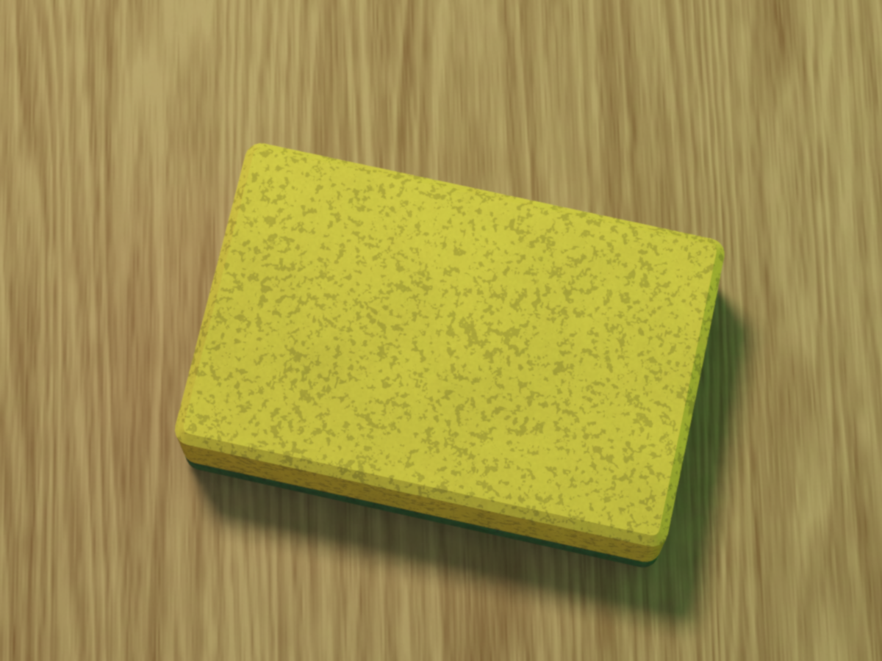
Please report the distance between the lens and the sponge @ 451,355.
The depth is 56.0 centimetres.

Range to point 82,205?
I'd say 59.8 centimetres.

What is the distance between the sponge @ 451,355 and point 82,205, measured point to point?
About 9.9 centimetres.

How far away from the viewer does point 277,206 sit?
Around 56.8 centimetres.

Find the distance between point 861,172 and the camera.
I'd say 60.0 centimetres.

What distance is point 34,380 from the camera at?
About 58.7 centimetres.

